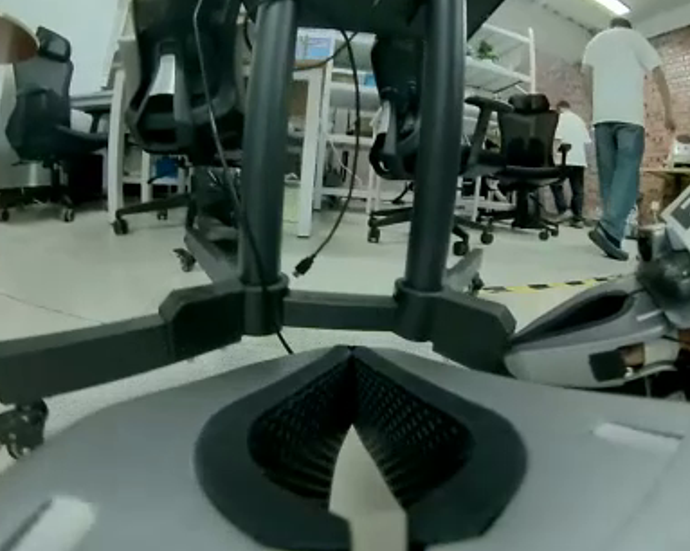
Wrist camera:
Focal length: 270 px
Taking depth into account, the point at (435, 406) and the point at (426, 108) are 292 mm apart.
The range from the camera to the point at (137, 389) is 286 mm.
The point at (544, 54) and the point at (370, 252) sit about 4216 mm from each other.
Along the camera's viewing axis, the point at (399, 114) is 1008 mm out.
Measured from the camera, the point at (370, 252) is 1021 mm away.
